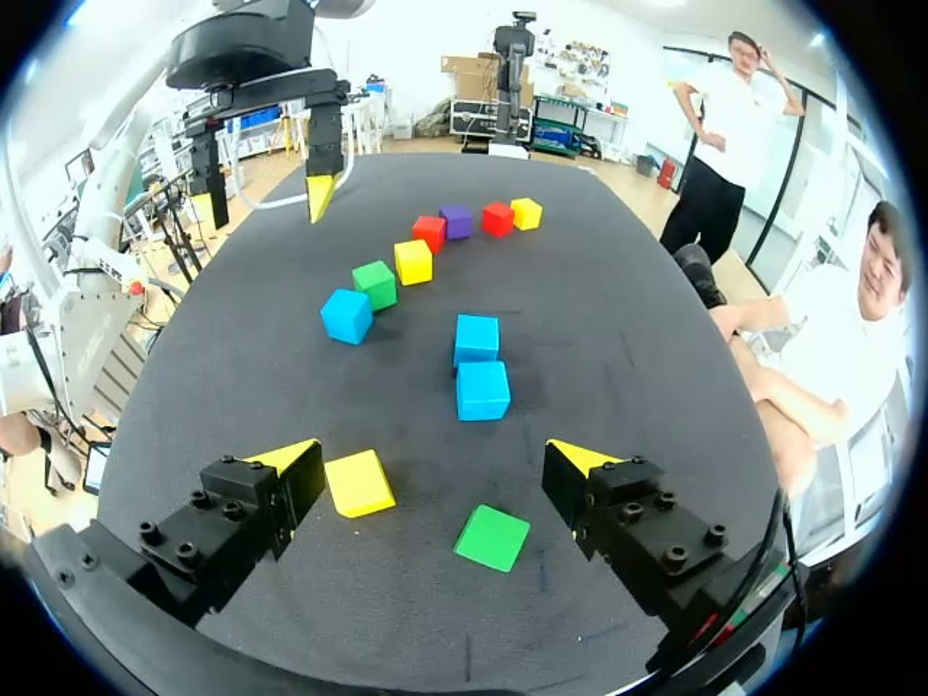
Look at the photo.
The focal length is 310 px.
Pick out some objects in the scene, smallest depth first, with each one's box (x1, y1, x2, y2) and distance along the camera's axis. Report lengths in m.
1. green cube: [454, 505, 531, 573], 0.128 m
2. yellow cube: [325, 450, 396, 518], 0.144 m
3. blue cube: [457, 361, 510, 422], 0.187 m
4. blue cube: [454, 315, 500, 367], 0.213 m
5. blue cube: [320, 289, 373, 345], 0.223 m
6. green cube: [352, 261, 397, 312], 0.251 m
7. yellow cube: [394, 239, 432, 286], 0.274 m
8. red cube: [412, 216, 447, 254], 0.306 m
9. purple cube: [439, 206, 474, 239], 0.332 m
10. red cube: [483, 202, 515, 236], 0.338 m
11. yellow cube: [510, 197, 542, 231], 0.356 m
12. cardboard box: [455, 72, 534, 109], 2.766 m
13. red fire extinguisher: [657, 157, 676, 188], 3.128 m

